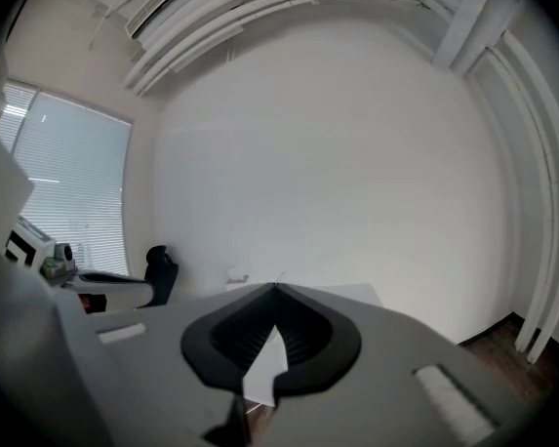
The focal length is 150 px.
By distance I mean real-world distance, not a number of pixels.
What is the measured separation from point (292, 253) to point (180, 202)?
0.934m

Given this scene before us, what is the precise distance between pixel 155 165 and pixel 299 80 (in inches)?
59.78

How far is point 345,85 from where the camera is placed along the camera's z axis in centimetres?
62.1

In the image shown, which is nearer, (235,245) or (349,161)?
(349,161)

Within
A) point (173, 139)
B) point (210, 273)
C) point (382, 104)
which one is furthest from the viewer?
point (173, 139)

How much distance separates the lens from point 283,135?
2.469ft

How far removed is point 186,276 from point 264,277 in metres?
0.688

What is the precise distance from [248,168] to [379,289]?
0.975 meters

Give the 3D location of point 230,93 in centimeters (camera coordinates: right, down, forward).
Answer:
(-37.6, -100.2, 85.9)

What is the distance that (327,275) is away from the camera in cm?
71.8

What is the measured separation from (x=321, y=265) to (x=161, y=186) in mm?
1470

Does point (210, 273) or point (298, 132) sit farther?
point (210, 273)

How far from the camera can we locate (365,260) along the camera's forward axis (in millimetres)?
659

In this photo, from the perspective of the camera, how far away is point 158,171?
3.741 ft

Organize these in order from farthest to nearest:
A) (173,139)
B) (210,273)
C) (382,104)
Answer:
(173,139)
(210,273)
(382,104)

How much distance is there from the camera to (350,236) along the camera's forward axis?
26.64 inches

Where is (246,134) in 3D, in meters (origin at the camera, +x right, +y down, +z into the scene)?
(-0.210, -0.566, 0.825)

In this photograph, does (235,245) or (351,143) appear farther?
(235,245)

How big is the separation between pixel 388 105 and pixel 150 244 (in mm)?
2144

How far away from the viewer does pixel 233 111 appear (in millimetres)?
851

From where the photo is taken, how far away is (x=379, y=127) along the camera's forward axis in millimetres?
596

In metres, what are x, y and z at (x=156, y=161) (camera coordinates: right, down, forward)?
(-1.262, -0.617, 1.159)

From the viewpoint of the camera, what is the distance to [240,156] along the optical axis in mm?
840
